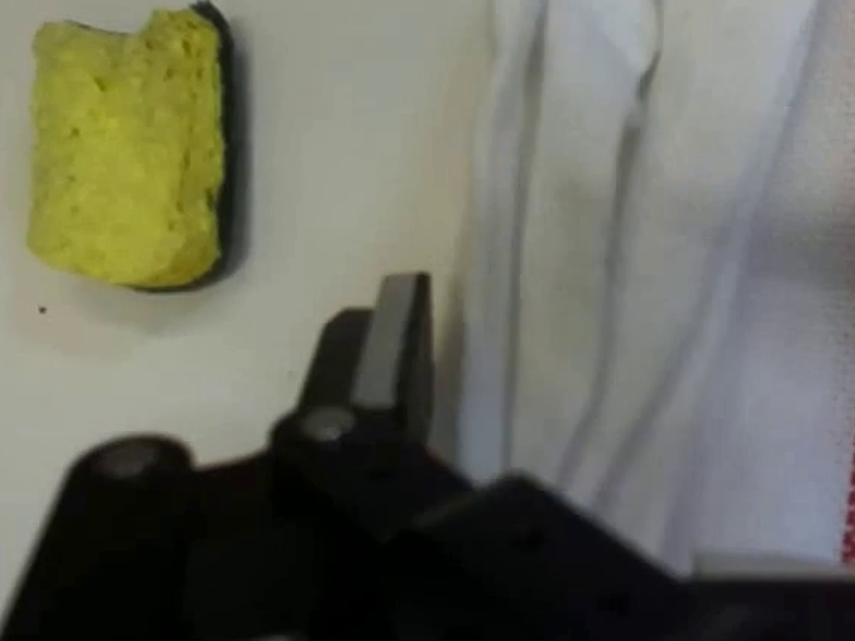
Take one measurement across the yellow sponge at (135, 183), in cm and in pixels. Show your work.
Physical size ≈ 6.6 cm
Edge pixels: (132, 288), (140, 25)
Size in pixels = √((140 - 132)² + (288 - 25)²) = 263 px
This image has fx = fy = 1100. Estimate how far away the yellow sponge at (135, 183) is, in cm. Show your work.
Depth = focal length · physical size / size in pixels = 1100 · 6.6 / 263 = 27.6 cm
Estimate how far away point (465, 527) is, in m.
0.093
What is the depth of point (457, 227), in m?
0.255
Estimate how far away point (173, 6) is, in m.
0.298
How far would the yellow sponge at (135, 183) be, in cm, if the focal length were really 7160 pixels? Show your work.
Depth = focal length · physical size / size in pixels = 7160 · 6.6 / 263 = 179.7 cm
